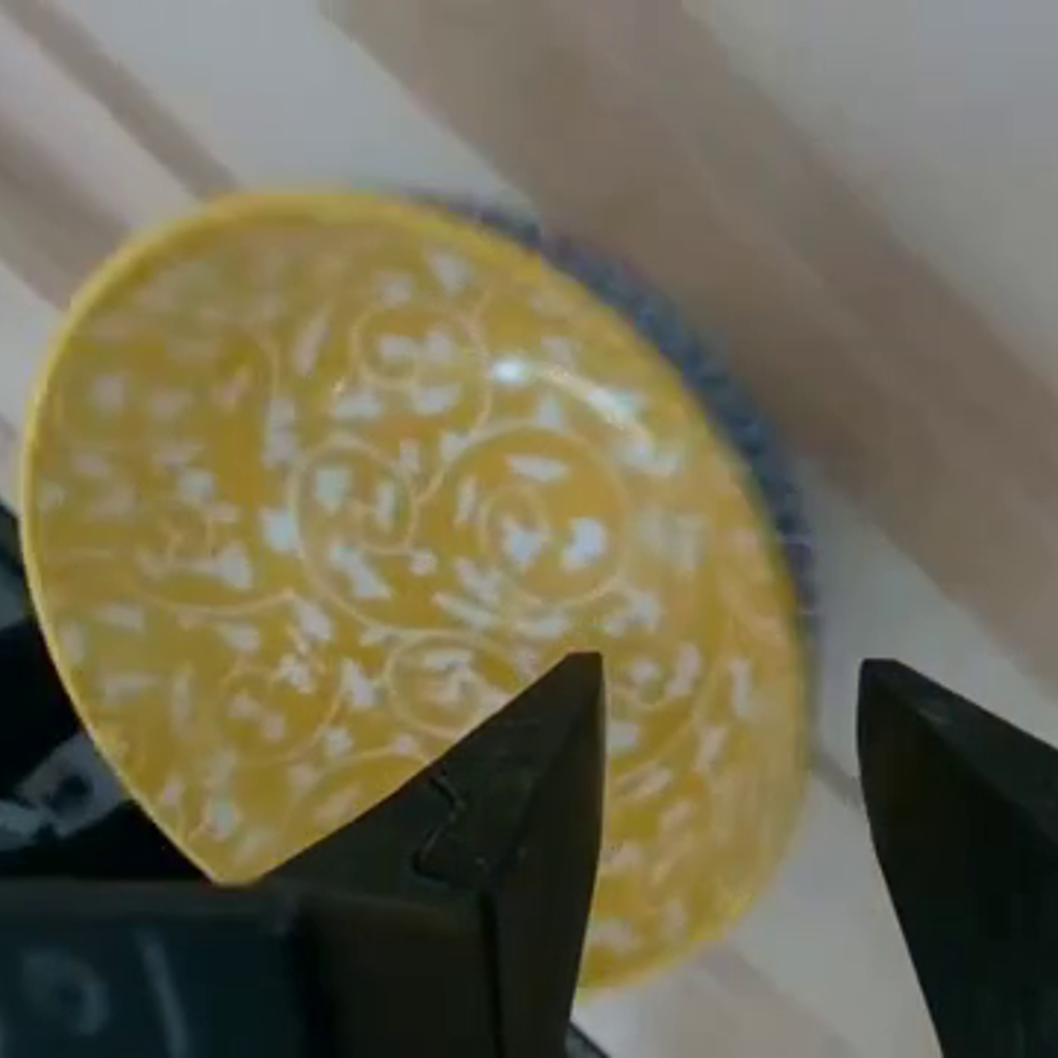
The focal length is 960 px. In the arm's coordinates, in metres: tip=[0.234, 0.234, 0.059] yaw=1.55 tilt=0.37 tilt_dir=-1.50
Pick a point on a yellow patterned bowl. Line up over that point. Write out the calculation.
Yellow patterned bowl: pixel (404, 559)
Spot straight below the gripper: (859, 493)
Error right in the image: about -0.087 m
Error up in the image: about -0.021 m
Image right, in the arm's axes = (cos(yaw), sin(yaw)) = (cos(1.55), sin(1.55)) = (0.021, 1.000)
Image up, in the arm's axes = (-sin(yaw), cos(yaw)) = (-1.000, 0.021)
Move = error right * image right + error up * image up = -0.087 * (0.021, 1.000) + (-0.021) * (-1.000, 0.021) = (0.019, -0.087) m
New position = tip + move = (0.234, 0.234) + (0.019, -0.087) = (0.253, 0.147) m
Length of the move = sqrt(0.019^2 + (-0.087)^2) = 0.089 m
Already lined up (within 0.02 m)? 0.089 >= 0.02, so no
